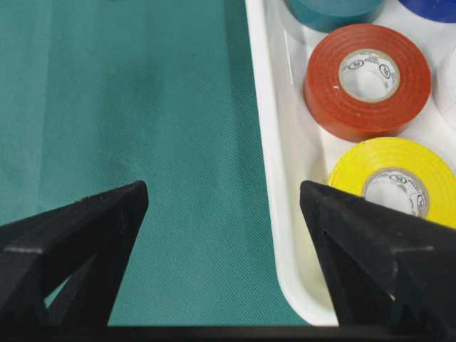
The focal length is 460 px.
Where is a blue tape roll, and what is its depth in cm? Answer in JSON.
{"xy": [325, 16], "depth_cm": 29.2}
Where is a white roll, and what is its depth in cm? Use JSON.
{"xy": [445, 75], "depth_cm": 27.8}
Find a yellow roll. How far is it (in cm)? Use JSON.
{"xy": [379, 163], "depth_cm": 25.7}
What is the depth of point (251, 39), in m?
0.267
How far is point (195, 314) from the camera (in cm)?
25.6
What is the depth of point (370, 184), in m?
0.262
